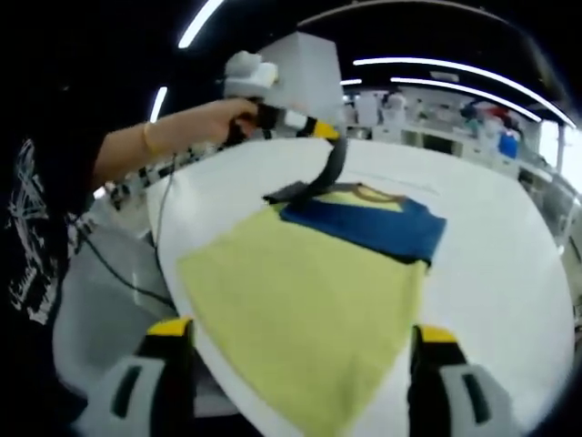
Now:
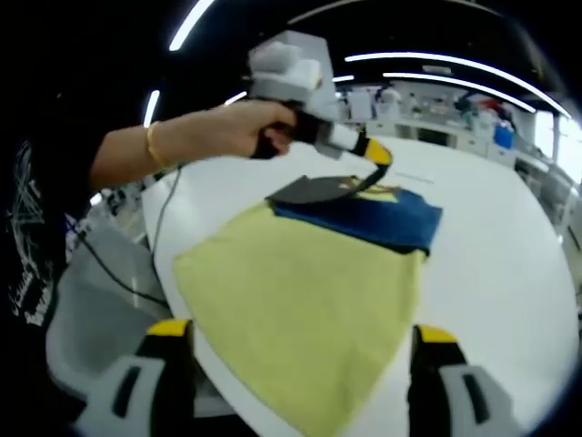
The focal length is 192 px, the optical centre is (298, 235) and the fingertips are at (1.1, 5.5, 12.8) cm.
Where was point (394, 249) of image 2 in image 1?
[397, 259]
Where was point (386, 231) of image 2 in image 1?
[389, 240]
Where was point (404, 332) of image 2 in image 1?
[404, 340]
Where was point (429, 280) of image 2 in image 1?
[431, 291]
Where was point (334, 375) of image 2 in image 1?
[335, 378]
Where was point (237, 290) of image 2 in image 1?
[243, 294]
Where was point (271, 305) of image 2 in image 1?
[275, 309]
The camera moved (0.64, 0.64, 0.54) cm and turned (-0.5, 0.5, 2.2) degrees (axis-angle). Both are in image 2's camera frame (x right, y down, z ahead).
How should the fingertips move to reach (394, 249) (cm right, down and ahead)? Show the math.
In image 1: (397, 259)
Lens distortion: small
Without the rotation = (397, 259) rotated by (0.5, -0.5, -2.2) degrees = (396, 253)
Disparity in y = 253 − 249 = 4 px, too small to triangulate
Depth ≈ 24.3 cm
Right of the camera ≈ 13.3 cm
Down from the camera ≈ 2.0 cm
From the fingertips = (right, down, depth) − fingertips = (13.3, 2.0, 24.3) − (1.1, 5.5, 12.8) = (12.2, -3.5, 11.5) cm
Would closing now pinch that exact spot? no
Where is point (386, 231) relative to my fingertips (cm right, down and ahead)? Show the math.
In image 1: (389, 240)
Lens distortion: small
Without the rotation = (389, 240) rotated by (0.5, -0.5, -2.2) degrees = (387, 235)
Disparity in y = 235 − 231 = 4 px, too small to triangulate
Depth ≈ 26.9 cm
Right of the camera ≈ 13.3 cm
Down from the camera ≈ -0.5 cm
From the fingertips = (right, down, depth) − fingertips = (13.3, -0.5, 26.9) − (1.1, 5.5, 12.8) = (12.2, -6.0, 14.1) cm
Would closing now pinch that exact spot? no
